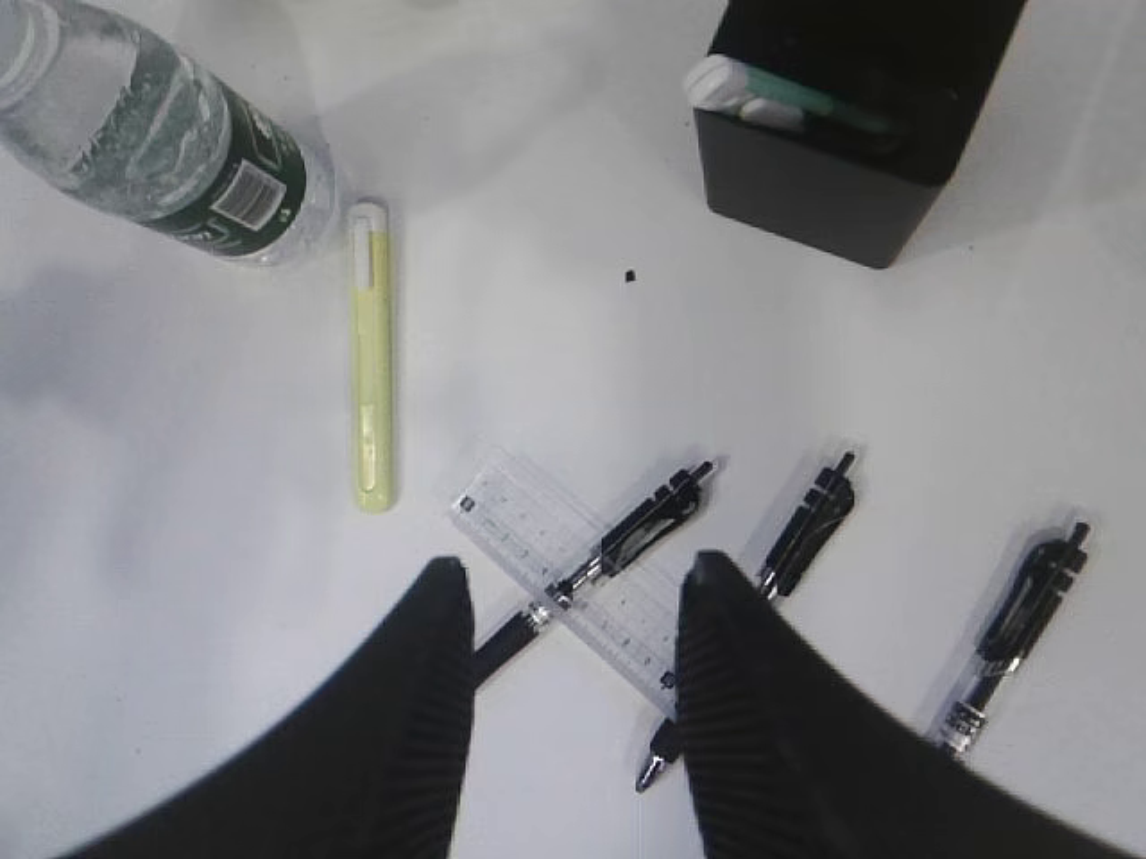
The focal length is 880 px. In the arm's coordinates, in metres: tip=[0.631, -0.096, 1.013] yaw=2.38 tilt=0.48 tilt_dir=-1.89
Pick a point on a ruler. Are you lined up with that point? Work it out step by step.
Ruler: at (523, 519)
Where the gripper would land: (681, 462)
Error right in the image ~ -0.062 m
Error up in the image ~ -0.023 m
Image right, in the arm's axes = (cos(yaw), sin(yaw)) = (cos(2.38), sin(2.38)) = (-0.724, 0.690)
Image up, in the arm's axes = (-sin(yaw), cos(yaw)) = (-0.690, -0.724)
Move = error right * image right + error up * image up = -0.062 * (-0.724, 0.690) + (-0.023) * (-0.690, -0.724) = (0.061, -0.026) m
New position = tip + move = (0.631, -0.096) + (0.061, -0.026) = (0.692, -0.122) m
Distance to move = sqrt(0.061**2 + (-0.026)**2) = 0.066 m
Lined up (within 0.02 m)? 0.066 >= 0.02, so no
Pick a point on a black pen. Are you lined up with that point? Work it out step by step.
Black pen: at (829, 500)
Where the gripper would land: (681, 462)
Error right in the image ~ 0.054 m
Error up in the image ~ -0.012 m
Image right, in the arm's axes = (cos(yaw), sin(yaw)) = (cos(2.38), sin(2.38)) = (-0.724, 0.690)
Image up, in the arm's axes = (-sin(yaw), cos(yaw)) = (-0.690, -0.724)
Move = error right * image right + error up * image up = 0.054 * (-0.724, 0.690) + (-0.012) * (-0.690, -0.724) = (-0.031, 0.046) m
New position = tip + move = (0.631, -0.096) + (-0.031, 0.046) = (0.600, -0.050) m
Distance to move = sqrt((-0.031)**2 + 0.046**2) = 0.055 m
Lined up (within 0.02 m)? 0.055 >= 0.02, so no
